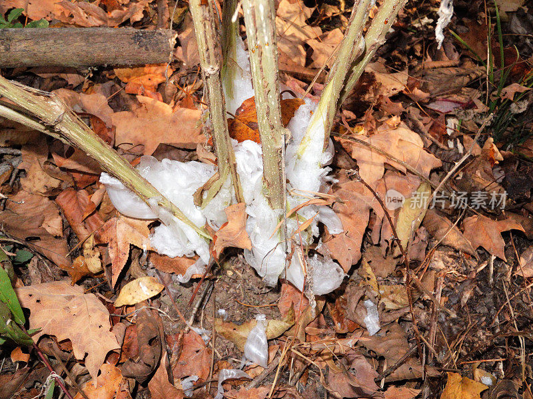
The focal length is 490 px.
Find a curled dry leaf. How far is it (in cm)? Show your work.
Position in the image: (70, 320)
Opposite edges: (23, 286), (108, 350)
Size in pixels = √((108 - 23)² + (350 - 286)²) = 106 px
Physical size ≈ 8.5 cm
Distance = focal length · physical size / size in pixels = 490 · 8.5 / 106 = 39.3 cm
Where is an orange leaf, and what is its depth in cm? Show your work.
Position in the image: (122, 241)
Opposite edges: (111, 285), (132, 219)
Size in pixels = √((132 - 111)² + (285 - 219)²) = 69 px
Physical size ≈ 5.9 cm
Distance = focal length · physical size / size in pixels = 490 · 5.9 / 69 = 41.9 cm
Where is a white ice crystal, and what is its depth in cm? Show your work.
Position in the image: (254, 197)
Opposite edges: (108, 193), (336, 215)
Size in pixels = √((336 - 108)² + (215 - 193)²) = 229 px
Physical size ≈ 18.6 cm
Distance = focal length · physical size / size in pixels = 490 · 18.6 / 229 = 39.8 cm
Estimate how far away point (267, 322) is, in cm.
41.8
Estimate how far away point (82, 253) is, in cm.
42.4
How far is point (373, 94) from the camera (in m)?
0.485
